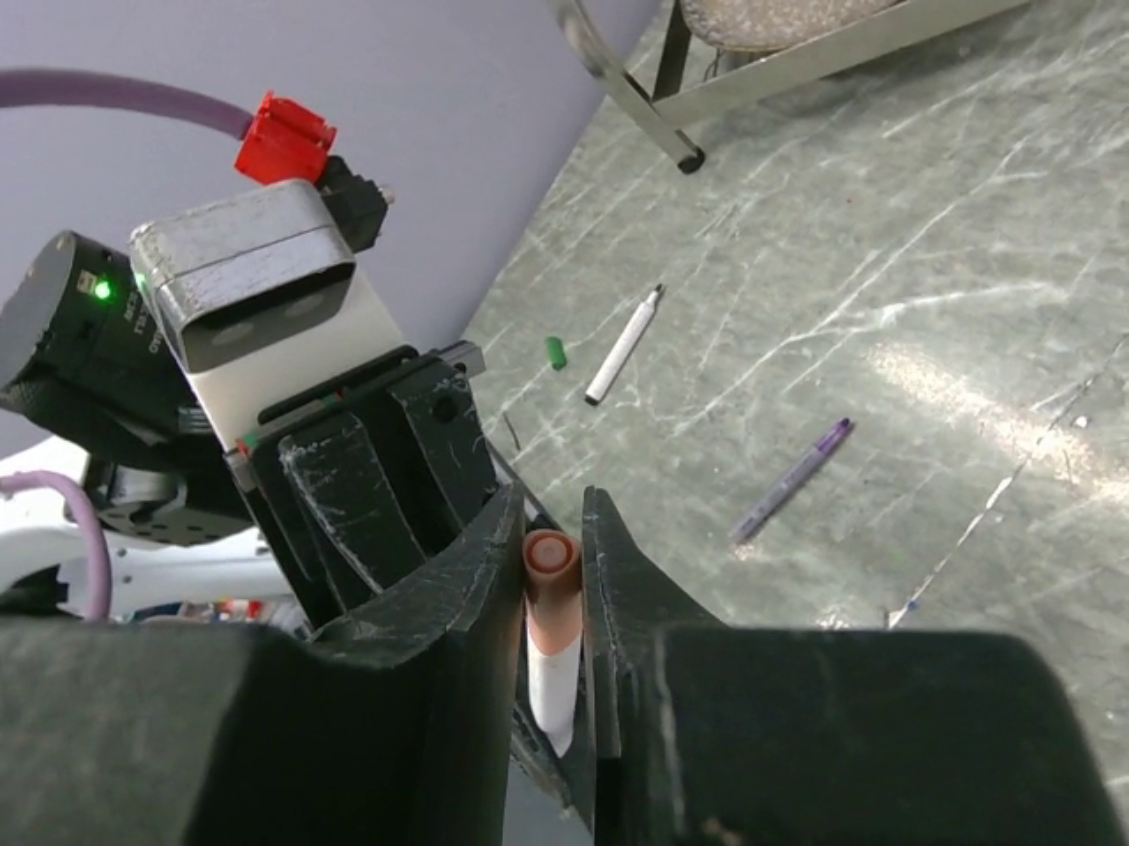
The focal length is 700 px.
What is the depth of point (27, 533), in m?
0.326
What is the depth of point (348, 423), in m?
0.179
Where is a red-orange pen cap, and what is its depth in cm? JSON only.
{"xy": [549, 589], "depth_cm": 12.8}
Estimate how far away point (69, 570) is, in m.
0.419
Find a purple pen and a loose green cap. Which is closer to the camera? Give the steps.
Purple pen: at (792, 476), depth ≈ 42.8 cm
Loose green cap: at (556, 351), depth ≈ 62.0 cm
Depths: 42.8 < 62.0
Closer: purple pen
